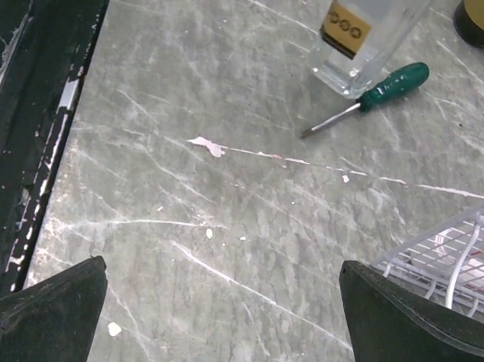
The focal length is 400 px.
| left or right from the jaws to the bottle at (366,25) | right |
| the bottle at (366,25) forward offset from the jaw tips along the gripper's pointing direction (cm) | 23.4 |
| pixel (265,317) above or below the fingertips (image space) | below |
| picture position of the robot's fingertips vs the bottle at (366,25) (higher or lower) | lower |
